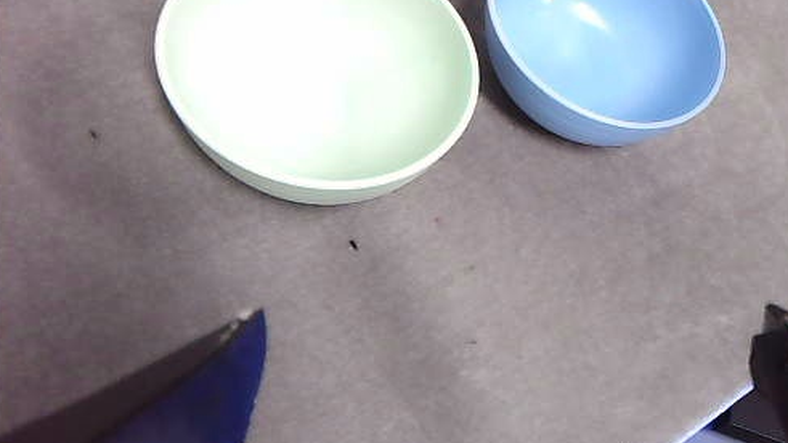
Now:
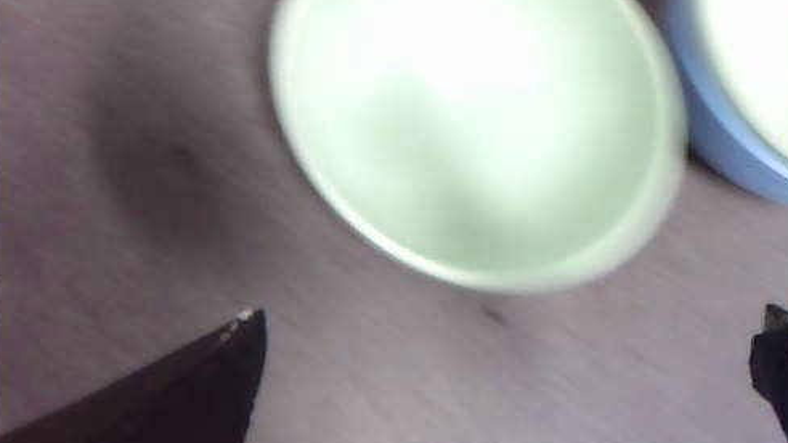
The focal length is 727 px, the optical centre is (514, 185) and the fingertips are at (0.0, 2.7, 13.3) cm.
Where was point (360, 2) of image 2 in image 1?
[230, 7]
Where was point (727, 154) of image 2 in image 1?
[534, 106]
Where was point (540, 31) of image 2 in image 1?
[383, 27]
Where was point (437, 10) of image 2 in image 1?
[299, 16]
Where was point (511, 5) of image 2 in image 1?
[358, 9]
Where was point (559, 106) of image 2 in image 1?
[401, 81]
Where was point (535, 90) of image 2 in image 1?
[382, 72]
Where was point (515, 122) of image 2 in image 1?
[368, 97]
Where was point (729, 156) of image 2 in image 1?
[535, 107]
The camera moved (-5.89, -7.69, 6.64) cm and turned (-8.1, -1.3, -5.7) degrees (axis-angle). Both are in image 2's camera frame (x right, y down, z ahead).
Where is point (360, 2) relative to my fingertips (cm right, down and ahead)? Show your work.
Same point in image 1: (230, 7)
Lens distortion: small
Corrected for the turn = (230, 7) rotated by (8.1, 1.3, 5.7) degrees = (260, -133)
Shift in y = -133 - 2 = -135 px
Pixels from centre = -133 - 185 = -318 px
Depth = (focal length × move down - pixels from centre × move ahead) / shift = (727 × (-7.69) - (-318) × 6.64) / (-135) = (-5590.63 - (-2111.52)) / (-135) = -3479.11 / (-135) = 25.8 cm
Right of the camera = (x - centre x) × depth / focal length = (360 - 514) × 25.8 / 727 = -5.5 cm
Down from the camera = (y - centre y) × depth / focal length = (2 - 185) × 25.8 / 727 = -6.5 cm
Offset = (right, down, depth) - fingertips = (-5.5, -6.5, 25.8) - (0.0, 2.7, 13.3) = (-5.5, -9.2, 12.5) cm
Would the fingertips close on that exact spot? no
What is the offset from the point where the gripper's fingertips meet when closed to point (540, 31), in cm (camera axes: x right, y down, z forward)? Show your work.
Same point in image 1: (383, 27)
Lens distortion: small
Corrected for the turn = (383, 27) rotated by (8.1, 1.3, 5.7) degrees = (417, -96)
Shift in y = -96 - 31 = -127 px
Pixels from centre = -96 - 185 = -281 px
Depth = (focal length × move down - pixels from centre × move ahead) / shift = (727 × (-7.69) - (-281) × 6.64) / (-127) = (-5590.63 - (-1865.84)) / (-127) = -3724.79 / (-127) = 29.3 cm
Right of the camera = (x - centre x) × depth / focal length = (540 - 514) × 29.3 / 727 = 1.0 cm
Down from the camera = (y - centre y) × depth / focal length = (31 - 185) × 29.3 / 727 = -6.2 cm
Offset = (right, down, depth) - fingertips = (1.0, -6.2, 29.3) - (0.0, 2.7, 13.3) = (1.0, -8.9, 16.0) cm
Would the fingertips close on that exact spot? no
